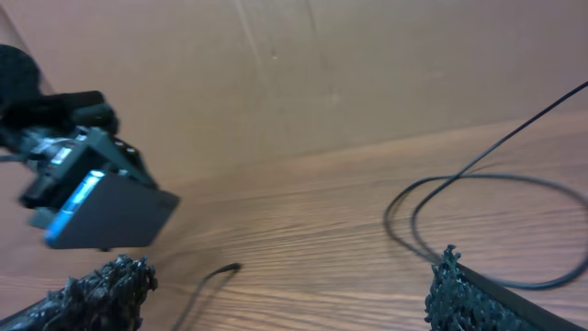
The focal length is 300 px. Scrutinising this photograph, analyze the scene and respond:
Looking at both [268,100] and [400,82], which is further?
[268,100]

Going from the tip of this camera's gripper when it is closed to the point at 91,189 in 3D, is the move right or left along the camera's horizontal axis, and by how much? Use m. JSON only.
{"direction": "left", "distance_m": 0.171}

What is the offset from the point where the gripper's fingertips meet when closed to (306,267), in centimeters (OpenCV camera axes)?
(1.9, 9.1, 27.1)

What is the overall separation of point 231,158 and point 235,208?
229 millimetres

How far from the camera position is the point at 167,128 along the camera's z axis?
79.4 centimetres

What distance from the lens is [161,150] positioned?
83.8 cm

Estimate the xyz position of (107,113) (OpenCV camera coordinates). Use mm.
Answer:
(-258, -71, 416)

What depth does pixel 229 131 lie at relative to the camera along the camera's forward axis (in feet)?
2.40

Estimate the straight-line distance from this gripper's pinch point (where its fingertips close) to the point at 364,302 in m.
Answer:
0.24

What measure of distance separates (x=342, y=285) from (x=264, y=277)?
104 mm

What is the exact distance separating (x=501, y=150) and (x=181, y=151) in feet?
2.36

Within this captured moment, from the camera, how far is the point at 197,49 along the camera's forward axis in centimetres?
66.1

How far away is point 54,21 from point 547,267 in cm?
107.8

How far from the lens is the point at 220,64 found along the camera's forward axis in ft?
2.16

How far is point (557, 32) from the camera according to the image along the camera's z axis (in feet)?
1.45

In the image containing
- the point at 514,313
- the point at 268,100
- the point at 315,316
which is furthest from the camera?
the point at 268,100

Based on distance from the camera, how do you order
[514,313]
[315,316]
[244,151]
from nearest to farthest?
1. [514,313]
2. [315,316]
3. [244,151]

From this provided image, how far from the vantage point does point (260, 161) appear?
739mm

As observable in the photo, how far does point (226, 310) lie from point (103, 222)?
168 millimetres

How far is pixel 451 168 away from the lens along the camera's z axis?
17.47 inches

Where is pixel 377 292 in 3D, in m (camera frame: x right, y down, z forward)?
(0.087, 0.130, 0.301)

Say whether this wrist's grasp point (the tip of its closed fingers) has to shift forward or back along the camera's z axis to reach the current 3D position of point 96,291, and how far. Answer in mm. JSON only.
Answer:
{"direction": "back", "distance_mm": 24}

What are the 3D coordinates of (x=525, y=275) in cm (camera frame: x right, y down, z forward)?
(20.9, 9.9, 26.4)

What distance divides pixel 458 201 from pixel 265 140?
0.44 m

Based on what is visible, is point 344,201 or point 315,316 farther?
point 344,201

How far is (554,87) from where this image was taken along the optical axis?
1.547ft
